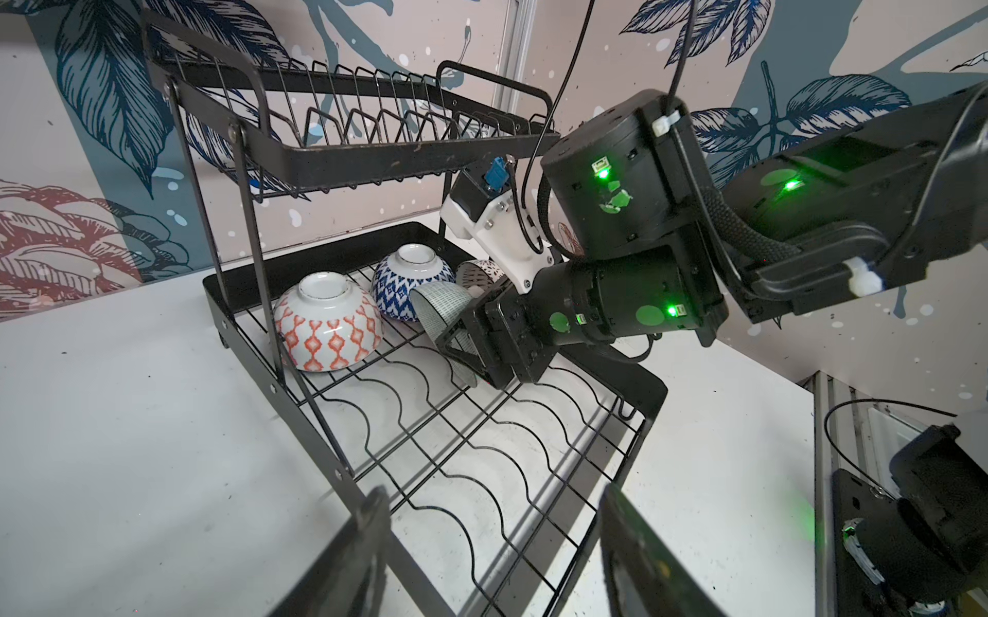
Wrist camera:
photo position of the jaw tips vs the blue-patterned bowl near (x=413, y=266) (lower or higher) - lower
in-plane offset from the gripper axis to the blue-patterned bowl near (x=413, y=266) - left by 9.4 cm, down by 6.5 cm
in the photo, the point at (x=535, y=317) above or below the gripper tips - above
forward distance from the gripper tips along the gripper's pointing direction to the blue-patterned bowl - 32.7 cm
